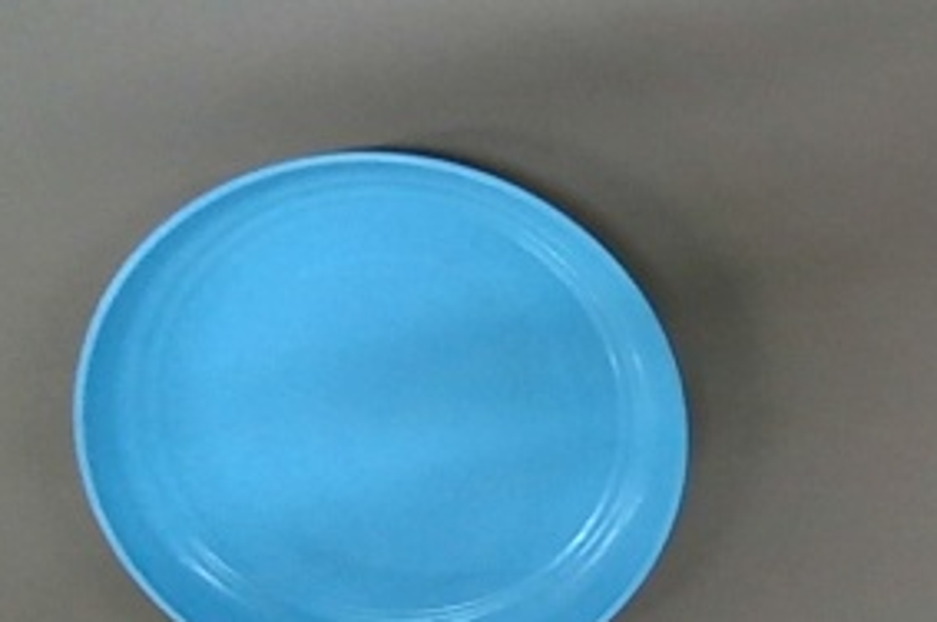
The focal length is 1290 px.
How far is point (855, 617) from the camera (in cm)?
47.5
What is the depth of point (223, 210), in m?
0.396
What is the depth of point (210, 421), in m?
0.431
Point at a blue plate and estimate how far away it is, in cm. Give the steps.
Position in the image: (385, 435)
Opposite edges: (77, 426), (687, 426)
Size in the image = 687 - 77 = 610 px
Actual size ≈ 19.6 cm
Depth = focal length × actual size / size in the image = 1290 × 19.6 / 610 = 41.4 cm
